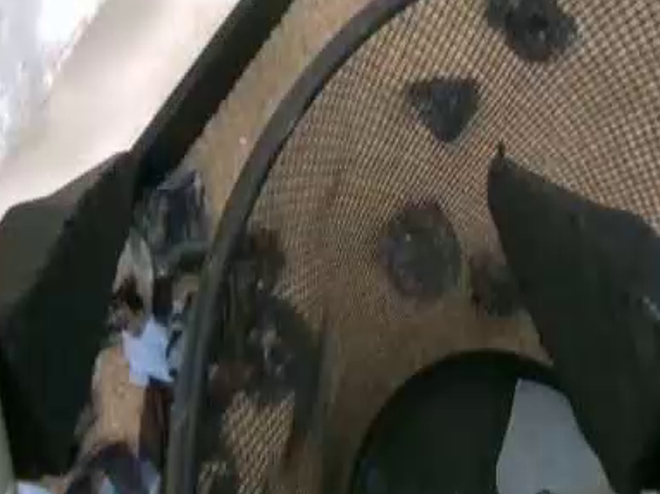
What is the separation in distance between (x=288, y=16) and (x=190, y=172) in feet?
0.510

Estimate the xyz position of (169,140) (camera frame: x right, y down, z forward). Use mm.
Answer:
(-132, -66, 446)

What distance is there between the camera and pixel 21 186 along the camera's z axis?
0.339 metres

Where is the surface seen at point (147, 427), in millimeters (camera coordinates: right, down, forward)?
(-131, 97, 396)

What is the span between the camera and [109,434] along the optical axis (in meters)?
0.398

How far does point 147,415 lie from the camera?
399 millimetres

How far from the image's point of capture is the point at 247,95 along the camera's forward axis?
495mm

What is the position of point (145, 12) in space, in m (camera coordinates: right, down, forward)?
(-0.133, -0.127, 0.382)

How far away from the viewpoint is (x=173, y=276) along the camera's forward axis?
428 mm

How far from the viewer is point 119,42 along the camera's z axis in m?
0.372

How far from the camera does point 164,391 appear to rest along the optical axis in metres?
0.399

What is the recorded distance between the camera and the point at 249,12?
479 millimetres

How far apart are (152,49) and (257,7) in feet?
0.392

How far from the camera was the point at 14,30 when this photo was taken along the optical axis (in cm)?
22.8
